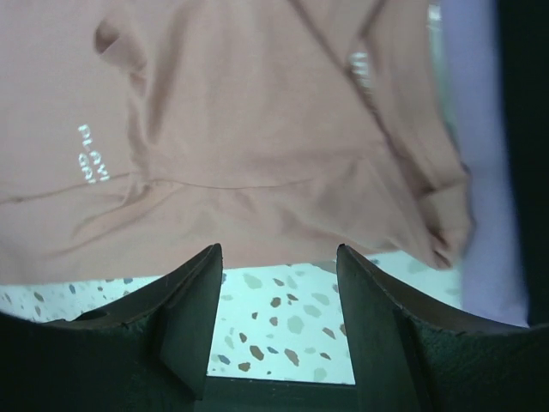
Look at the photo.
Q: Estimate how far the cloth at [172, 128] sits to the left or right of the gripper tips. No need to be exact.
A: Around 9 centimetres to the left.
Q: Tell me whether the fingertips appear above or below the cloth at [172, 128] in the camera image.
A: In the camera image, the fingertips are below the cloth at [172, 128].
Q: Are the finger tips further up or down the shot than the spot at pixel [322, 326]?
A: The finger tips are further up in the shot.
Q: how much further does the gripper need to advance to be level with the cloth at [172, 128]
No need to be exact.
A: 16 centimetres or so.
